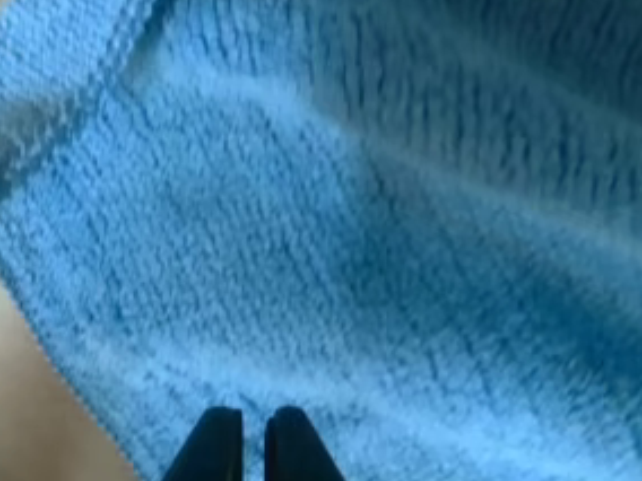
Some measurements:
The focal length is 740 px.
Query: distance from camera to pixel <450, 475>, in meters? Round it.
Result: 0.19 meters
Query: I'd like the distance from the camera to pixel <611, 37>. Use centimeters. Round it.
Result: 14 centimeters
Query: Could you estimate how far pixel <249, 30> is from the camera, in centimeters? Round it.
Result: 14 centimeters
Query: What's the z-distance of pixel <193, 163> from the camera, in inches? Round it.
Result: 6 inches
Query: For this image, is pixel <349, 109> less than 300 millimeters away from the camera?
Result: yes
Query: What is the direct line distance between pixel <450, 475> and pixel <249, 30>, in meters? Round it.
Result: 0.12 meters
